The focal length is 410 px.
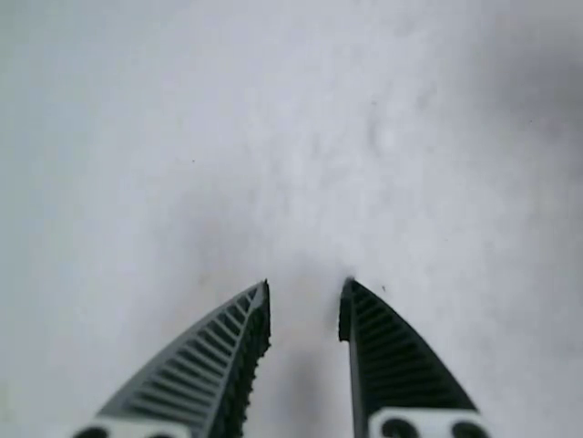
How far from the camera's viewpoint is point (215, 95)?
0.190 meters

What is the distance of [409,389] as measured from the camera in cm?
8.6

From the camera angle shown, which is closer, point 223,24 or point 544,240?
point 544,240

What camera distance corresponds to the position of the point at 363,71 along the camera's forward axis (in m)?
0.169

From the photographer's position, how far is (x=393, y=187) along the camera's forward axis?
15.3 centimetres

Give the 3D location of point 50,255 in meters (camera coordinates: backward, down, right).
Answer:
(-0.202, 0.020, -0.112)

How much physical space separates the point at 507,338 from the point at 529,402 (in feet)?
0.062

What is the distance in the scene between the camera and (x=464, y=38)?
15.9 centimetres

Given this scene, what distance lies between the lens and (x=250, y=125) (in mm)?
180

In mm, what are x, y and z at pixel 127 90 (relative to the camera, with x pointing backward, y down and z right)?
(-209, -62, -77)

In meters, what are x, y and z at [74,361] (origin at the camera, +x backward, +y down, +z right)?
(-0.184, 0.065, -0.092)

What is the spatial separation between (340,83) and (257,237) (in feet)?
0.235

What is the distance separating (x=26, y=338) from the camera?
19.6cm

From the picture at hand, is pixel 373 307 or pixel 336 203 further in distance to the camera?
pixel 336 203

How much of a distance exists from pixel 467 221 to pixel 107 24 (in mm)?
207

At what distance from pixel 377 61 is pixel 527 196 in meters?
0.077

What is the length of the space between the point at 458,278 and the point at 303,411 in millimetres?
70

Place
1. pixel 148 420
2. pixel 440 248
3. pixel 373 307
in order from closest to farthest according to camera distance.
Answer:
1. pixel 148 420
2. pixel 373 307
3. pixel 440 248

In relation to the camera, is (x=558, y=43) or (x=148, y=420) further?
(x=558, y=43)

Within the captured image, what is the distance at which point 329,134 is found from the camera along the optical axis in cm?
16.7

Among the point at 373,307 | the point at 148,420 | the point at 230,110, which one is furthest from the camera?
the point at 230,110

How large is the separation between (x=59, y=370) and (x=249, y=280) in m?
0.099

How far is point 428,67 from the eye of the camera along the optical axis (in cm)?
16.1
